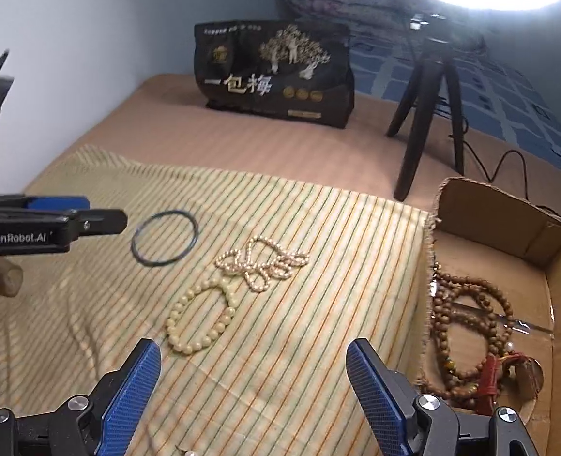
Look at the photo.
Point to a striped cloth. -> 90,280
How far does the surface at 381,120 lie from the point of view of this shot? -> roughly 415 mm
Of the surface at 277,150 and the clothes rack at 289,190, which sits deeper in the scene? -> no clothes rack in this image
